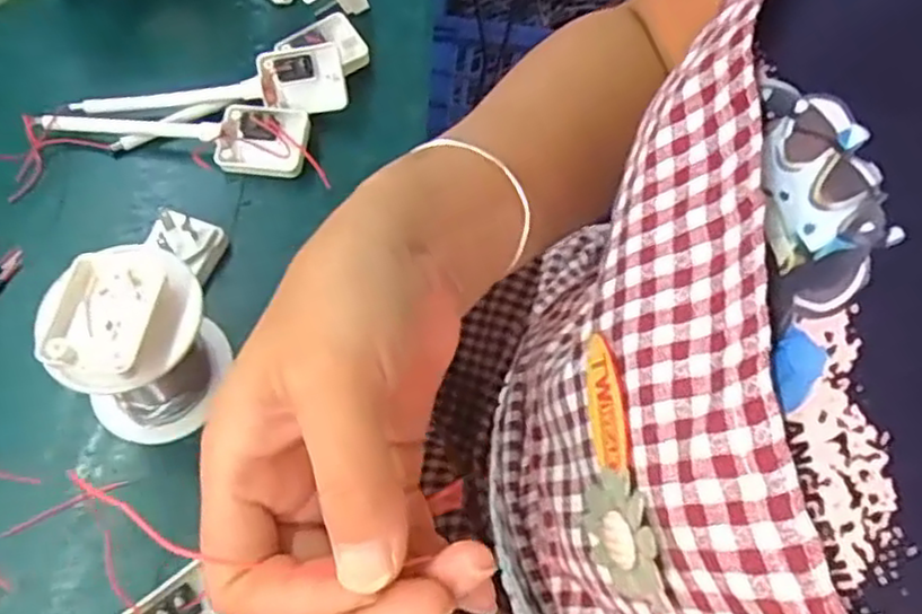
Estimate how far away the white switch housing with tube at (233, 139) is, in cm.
42.9
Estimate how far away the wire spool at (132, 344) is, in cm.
33.2
